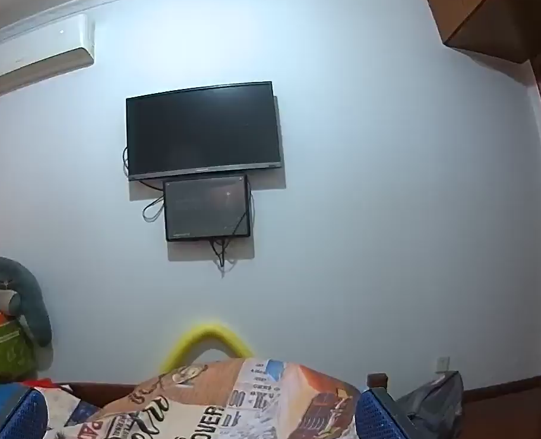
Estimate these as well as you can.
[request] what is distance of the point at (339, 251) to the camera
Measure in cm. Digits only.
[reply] 176.8
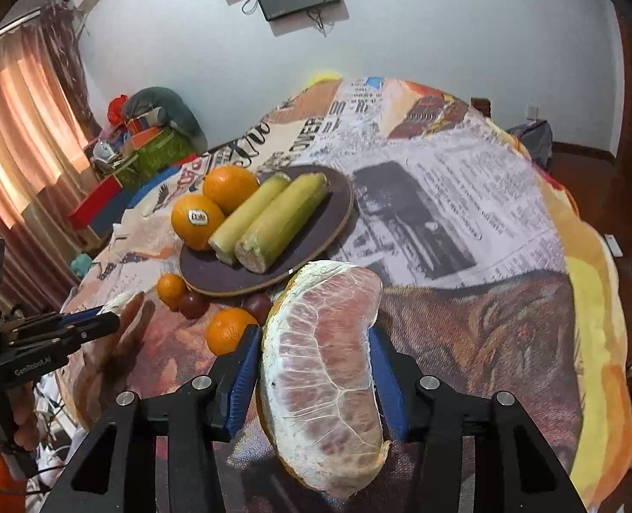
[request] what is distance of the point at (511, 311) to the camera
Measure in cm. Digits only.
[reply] 15.1
